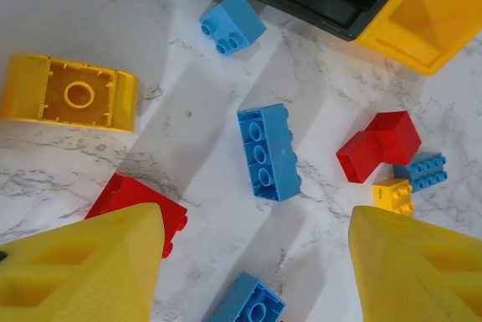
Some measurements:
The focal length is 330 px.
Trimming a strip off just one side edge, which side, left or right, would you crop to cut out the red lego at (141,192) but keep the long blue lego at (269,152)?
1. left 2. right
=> 1
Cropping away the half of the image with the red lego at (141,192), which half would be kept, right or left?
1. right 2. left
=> 1
